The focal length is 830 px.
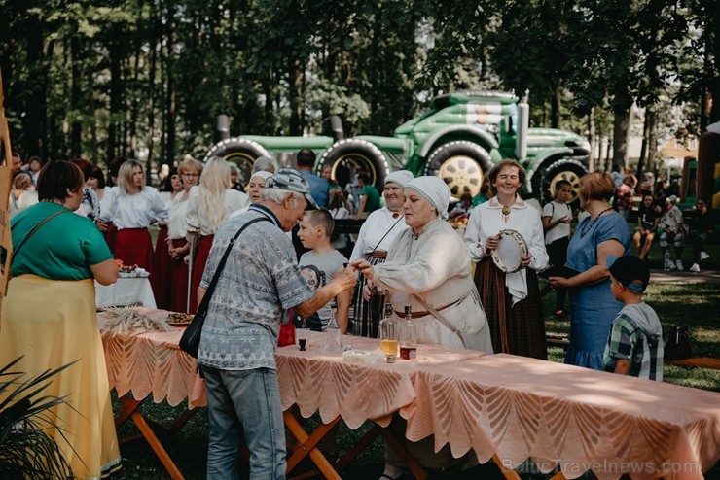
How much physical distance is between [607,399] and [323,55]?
29.6m

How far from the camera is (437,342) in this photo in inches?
177

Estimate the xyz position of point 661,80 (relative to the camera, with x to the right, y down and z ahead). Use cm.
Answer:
(349, -186, 964)

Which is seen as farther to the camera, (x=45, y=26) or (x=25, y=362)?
(x=45, y=26)

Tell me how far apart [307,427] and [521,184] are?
2.29m

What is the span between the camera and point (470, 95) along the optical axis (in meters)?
21.3

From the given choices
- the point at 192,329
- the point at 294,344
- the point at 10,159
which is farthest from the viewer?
the point at 294,344

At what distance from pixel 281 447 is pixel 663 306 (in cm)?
834

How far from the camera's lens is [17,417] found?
3.66m

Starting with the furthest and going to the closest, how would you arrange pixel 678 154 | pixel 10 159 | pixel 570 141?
pixel 678 154, pixel 570 141, pixel 10 159

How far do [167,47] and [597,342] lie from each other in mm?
29420

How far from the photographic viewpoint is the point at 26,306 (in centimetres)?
428

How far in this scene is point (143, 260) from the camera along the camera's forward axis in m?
8.23

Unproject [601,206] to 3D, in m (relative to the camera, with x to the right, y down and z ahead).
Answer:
(1.53, -0.21, 5.26)

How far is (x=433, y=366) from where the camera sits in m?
3.90

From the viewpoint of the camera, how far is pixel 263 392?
3732 mm

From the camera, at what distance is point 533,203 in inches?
312

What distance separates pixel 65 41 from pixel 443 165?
59.9 feet

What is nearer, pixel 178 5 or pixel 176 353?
pixel 176 353

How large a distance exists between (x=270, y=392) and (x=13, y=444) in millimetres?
1115

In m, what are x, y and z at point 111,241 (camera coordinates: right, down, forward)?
(-2.70, 0.02, 9.03)

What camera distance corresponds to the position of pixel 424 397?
3.80 m
